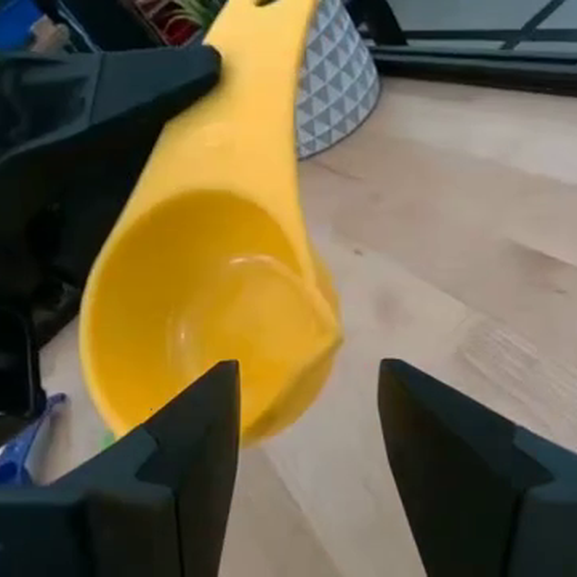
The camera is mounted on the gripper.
Query: How far sideways, vertically and forward or back is the yellow cup from the tool tip? A rough figure will do. Answer in a sentence.
Result: For the jaws to reach the yellow cup, they need to travel 2 cm left, 1 cm up and 3 cm forward.
